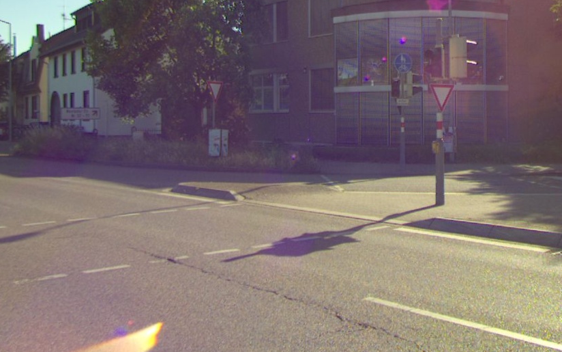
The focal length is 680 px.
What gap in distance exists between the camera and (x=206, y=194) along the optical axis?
1378 cm

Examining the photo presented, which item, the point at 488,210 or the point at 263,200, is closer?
the point at 488,210

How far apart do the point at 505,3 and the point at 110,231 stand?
1031 inches

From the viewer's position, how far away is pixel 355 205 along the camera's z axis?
1192 centimetres

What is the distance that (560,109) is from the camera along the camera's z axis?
34.7 meters

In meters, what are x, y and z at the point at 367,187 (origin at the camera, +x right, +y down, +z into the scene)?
(1.97, 0.24, 15.16)

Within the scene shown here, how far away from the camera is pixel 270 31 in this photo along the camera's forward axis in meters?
37.5

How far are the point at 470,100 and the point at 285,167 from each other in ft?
42.2

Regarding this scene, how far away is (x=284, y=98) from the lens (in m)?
41.0

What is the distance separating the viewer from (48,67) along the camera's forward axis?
54.8m

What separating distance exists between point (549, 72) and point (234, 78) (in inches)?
580

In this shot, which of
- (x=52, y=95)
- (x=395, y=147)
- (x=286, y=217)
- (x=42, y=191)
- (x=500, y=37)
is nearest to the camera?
(x=286, y=217)

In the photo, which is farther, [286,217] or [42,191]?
[42,191]

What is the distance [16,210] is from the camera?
37.3ft

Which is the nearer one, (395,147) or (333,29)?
(395,147)

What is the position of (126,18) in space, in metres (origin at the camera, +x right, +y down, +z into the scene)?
(-7.62, -7.49, 33.51)

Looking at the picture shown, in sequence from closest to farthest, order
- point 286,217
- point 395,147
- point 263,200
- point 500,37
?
point 286,217
point 263,200
point 395,147
point 500,37

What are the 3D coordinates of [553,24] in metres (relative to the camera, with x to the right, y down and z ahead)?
(13.09, -6.97, 31.31)

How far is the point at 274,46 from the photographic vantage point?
37.2m

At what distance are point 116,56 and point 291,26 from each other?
9.20 meters

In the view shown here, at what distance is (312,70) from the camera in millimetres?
34756

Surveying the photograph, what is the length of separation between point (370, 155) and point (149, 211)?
14.7 meters

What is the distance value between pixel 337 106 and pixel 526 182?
1670 cm
